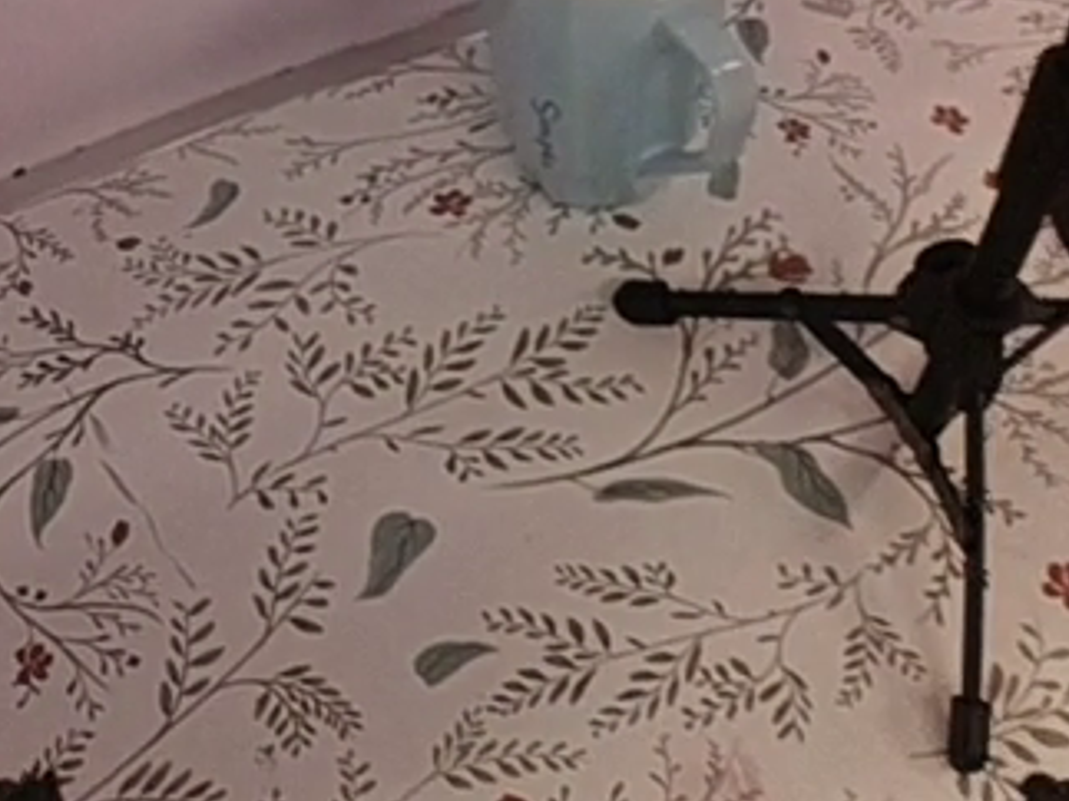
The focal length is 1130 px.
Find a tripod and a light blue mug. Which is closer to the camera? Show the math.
Tripod: at (961, 302), depth ≈ 29.2 cm
Light blue mug: at (617, 54), depth ≈ 34.4 cm
Depths: 29.2 < 34.4
Closer: tripod
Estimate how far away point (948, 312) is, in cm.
29.5
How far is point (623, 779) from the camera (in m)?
0.29
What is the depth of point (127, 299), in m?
0.40
